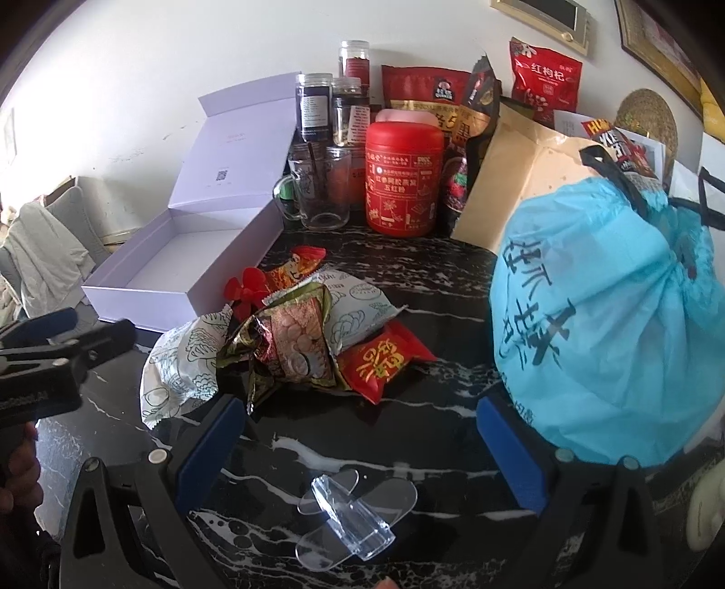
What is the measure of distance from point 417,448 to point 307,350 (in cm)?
10.0

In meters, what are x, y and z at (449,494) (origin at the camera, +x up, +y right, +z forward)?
(-0.116, 0.058, 0.145)

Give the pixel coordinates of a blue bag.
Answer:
(607,326)

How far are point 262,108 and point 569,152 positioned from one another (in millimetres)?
495

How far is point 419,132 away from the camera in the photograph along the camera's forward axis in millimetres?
274

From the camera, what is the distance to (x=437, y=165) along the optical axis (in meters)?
0.30

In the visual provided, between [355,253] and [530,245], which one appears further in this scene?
[355,253]

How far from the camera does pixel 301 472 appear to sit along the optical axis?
0.16 metres

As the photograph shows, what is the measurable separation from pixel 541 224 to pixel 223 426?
7.93 inches

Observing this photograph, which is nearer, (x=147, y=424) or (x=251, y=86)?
(x=147, y=424)

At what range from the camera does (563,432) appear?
5.60 inches

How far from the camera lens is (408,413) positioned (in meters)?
0.19

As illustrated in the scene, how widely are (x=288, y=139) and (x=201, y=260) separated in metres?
0.23

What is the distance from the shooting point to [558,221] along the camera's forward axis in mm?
135

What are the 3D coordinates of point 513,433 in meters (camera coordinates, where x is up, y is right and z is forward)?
(-0.040, 0.051, 0.076)

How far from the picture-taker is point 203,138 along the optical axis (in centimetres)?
39.9

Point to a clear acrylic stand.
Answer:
(349, 517)

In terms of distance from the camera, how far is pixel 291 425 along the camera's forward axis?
0.18 m

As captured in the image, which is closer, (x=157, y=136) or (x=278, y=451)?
(x=278, y=451)
